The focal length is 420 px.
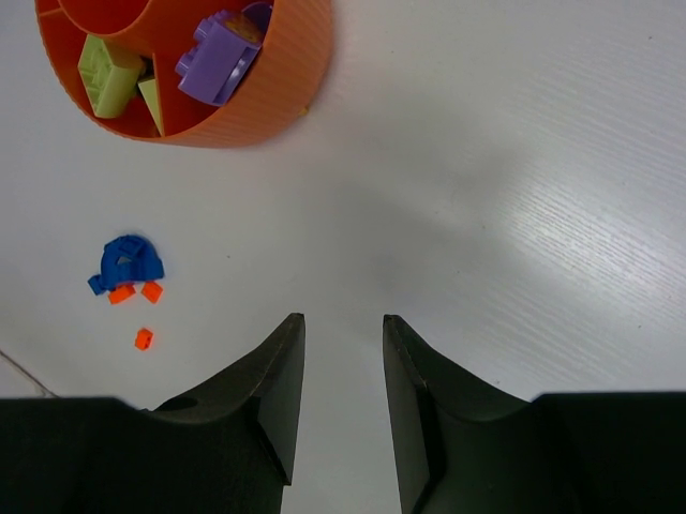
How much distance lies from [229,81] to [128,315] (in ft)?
0.865

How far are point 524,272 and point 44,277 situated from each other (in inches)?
16.36

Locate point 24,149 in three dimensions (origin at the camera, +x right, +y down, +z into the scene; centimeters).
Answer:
(-29.2, -10.1, 37.2)

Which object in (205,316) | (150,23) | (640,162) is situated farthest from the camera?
(205,316)

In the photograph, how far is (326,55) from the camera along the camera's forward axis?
0.833 ft

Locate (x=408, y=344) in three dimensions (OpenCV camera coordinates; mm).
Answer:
(15, 22, 111)

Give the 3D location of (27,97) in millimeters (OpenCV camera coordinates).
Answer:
(-280, -142, 361)

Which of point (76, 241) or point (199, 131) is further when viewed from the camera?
point (76, 241)

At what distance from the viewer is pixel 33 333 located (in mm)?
407

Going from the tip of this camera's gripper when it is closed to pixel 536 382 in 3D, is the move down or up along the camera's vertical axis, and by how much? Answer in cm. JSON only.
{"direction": "down", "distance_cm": 5.6}

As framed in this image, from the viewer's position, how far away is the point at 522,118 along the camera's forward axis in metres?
0.246

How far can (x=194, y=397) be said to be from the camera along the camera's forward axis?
78mm

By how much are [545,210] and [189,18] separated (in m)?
0.217

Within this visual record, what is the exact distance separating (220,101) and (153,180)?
0.581 feet

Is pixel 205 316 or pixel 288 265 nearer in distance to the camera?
pixel 288 265

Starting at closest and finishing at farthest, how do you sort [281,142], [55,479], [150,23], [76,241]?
[55,479]
[150,23]
[281,142]
[76,241]

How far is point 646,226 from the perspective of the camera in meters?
0.236

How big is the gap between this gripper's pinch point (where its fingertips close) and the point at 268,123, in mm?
147

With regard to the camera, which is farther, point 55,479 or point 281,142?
point 281,142

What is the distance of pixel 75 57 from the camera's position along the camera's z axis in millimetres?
239

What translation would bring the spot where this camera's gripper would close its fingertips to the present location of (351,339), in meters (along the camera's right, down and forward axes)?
(0.003, 0.035, 0.156)

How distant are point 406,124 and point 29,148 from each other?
337mm

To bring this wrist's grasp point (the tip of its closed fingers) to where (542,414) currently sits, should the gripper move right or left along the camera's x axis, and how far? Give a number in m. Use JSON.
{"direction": "right", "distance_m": 0.020}

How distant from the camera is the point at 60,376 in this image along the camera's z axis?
1.329 ft

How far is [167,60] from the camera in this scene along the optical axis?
0.211m

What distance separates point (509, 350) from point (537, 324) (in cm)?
2.4

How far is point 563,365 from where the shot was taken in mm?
262
